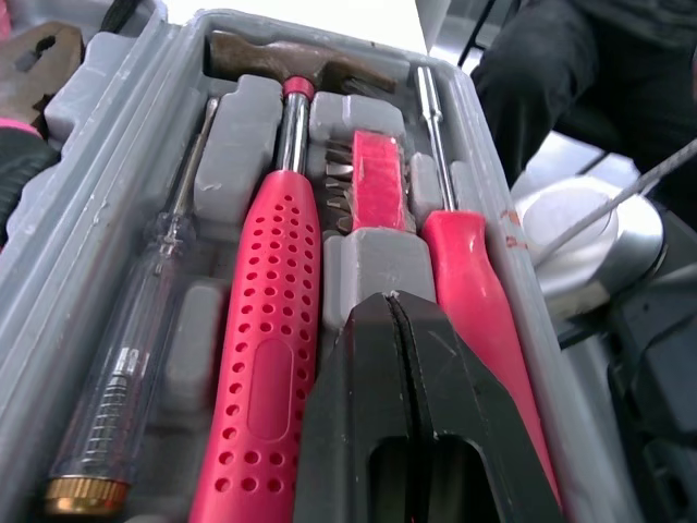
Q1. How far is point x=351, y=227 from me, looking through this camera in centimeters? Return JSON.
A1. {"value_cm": 12.7}

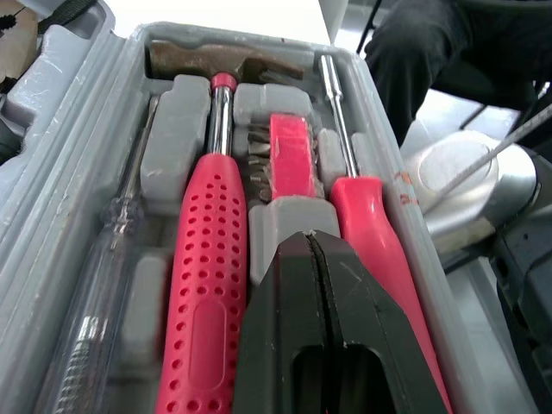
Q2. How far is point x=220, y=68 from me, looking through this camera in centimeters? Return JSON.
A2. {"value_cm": 16.1}

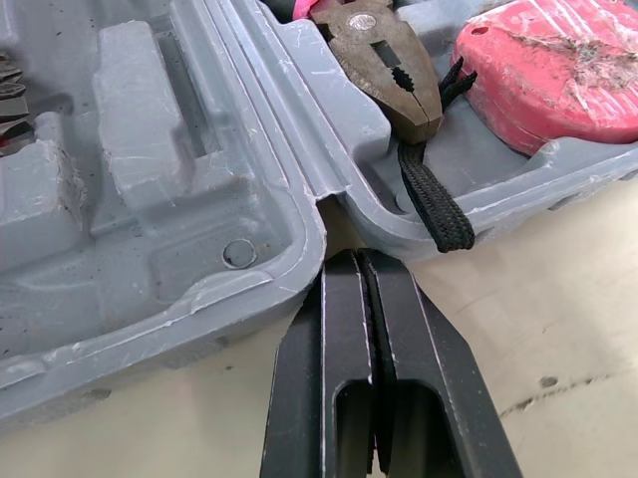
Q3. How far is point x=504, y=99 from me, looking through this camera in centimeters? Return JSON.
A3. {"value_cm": 11.0}

